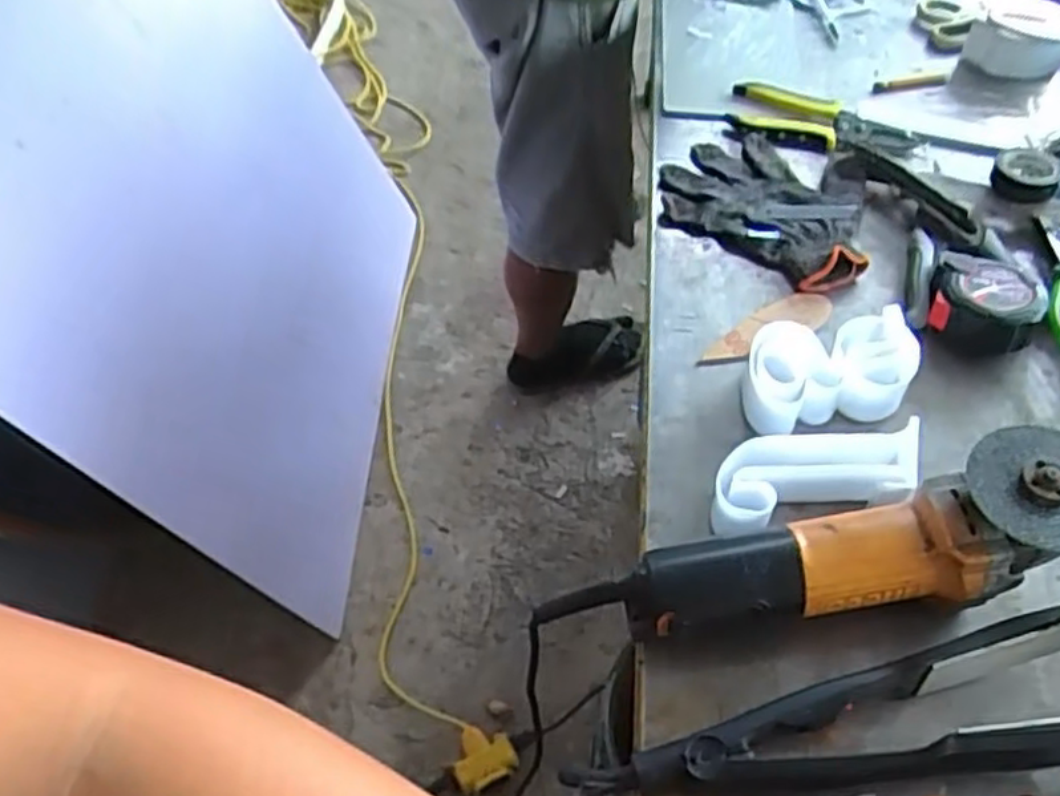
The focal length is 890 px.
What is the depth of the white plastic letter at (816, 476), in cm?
59.2
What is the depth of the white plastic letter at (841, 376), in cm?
64.1
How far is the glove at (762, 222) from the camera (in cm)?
76.8
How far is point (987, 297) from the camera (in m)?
0.68
